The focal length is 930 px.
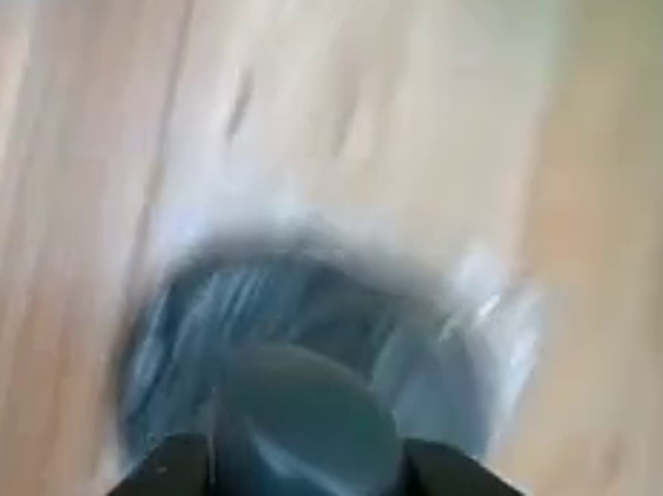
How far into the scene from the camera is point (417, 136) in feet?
0.788

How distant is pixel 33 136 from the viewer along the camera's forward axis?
0.199m

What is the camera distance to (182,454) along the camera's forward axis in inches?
3.78

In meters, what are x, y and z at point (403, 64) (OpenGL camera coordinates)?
(0.017, 0.045, -0.239)

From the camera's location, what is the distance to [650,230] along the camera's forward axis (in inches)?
10.69

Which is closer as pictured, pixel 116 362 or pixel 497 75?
pixel 116 362

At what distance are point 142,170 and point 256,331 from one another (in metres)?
0.046

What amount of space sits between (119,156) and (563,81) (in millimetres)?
122

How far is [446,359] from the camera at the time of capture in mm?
243

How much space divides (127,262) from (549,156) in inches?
4.61

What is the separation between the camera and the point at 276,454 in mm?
81

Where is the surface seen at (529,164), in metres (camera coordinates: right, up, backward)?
(0.051, 0.021, -0.254)

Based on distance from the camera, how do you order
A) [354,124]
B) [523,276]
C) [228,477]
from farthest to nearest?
[523,276] > [354,124] > [228,477]

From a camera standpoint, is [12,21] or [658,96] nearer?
[12,21]

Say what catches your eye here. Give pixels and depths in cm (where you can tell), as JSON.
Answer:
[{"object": "small dark grey bottle", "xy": [297, 465], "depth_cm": 8.1}, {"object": "wrapped puck", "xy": [297, 336]}]

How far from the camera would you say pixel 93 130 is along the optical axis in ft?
0.673

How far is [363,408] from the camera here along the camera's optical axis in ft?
0.290

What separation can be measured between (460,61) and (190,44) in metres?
0.071
